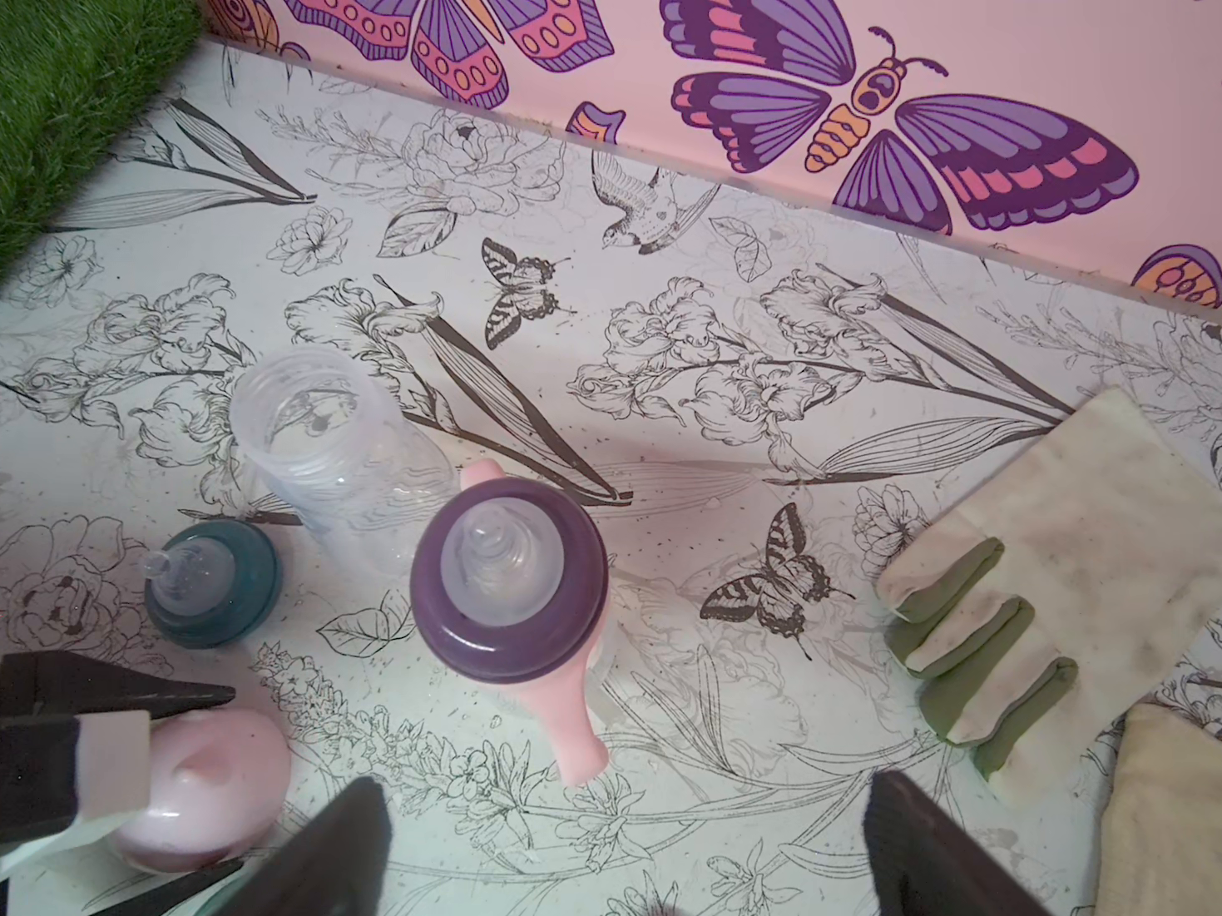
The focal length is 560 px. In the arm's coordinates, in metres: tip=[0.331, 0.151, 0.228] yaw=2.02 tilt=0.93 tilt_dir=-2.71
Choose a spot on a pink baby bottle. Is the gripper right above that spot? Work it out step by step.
Pink baby bottle: at (510, 563)
Spot straight below the gripper: (619, 797)
Offset right in the picture ≈ -0.036 m
Offset up in the picture ≈ 0.063 m
Picture right, in the arm's axes = (cos(yaw), sin(yaw)) = (cos(2.02), sin(2.02)) = (-0.434, 0.901)
Picture up, in the arm's axes = (-sin(yaw), cos(yaw)) = (-0.901, -0.434)
Move = offset right · picture right + offset up · picture up = -0.036 · (-0.434, 0.901) + 0.063 · (-0.901, -0.434) = (-0.041, -0.060) m
Goal = tip + move = (0.331, 0.151) + (-0.041, -0.060) = (0.290, 0.091) m
Length of the move = √((-0.041)² + (-0.060)²) = 0.073 m
Lined up (within 0.02 m)? 0.073 ≥ 0.02, so no
